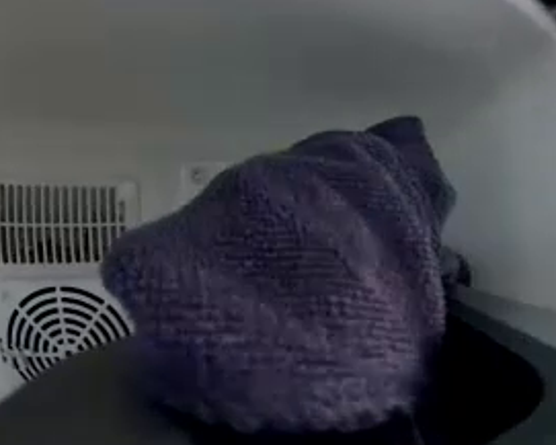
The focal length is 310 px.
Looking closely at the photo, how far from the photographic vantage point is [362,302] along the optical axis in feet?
0.231

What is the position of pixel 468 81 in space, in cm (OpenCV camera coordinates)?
(6.4, -4.7, 8.4)

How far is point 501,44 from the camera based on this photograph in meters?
0.062

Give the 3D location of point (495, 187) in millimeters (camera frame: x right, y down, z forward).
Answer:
(85, -10, 103)

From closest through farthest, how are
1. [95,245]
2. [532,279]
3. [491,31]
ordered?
[491,31] → [532,279] → [95,245]

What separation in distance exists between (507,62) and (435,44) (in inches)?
1.21

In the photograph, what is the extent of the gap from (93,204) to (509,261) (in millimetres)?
223

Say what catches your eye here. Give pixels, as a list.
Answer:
- cloth [294, 284]
- fridge [81, 5]

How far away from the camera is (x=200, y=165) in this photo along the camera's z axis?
214 millimetres

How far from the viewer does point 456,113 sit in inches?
4.11

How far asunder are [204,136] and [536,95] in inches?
7.39

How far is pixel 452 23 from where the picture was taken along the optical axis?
55 millimetres

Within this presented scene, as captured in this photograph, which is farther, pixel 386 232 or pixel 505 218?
pixel 505 218

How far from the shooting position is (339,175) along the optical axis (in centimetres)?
7.7

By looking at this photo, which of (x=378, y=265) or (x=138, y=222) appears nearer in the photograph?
(x=378, y=265)

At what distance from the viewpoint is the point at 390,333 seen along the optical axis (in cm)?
7.1

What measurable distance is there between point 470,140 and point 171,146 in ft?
0.576

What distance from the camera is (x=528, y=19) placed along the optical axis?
0.051 meters
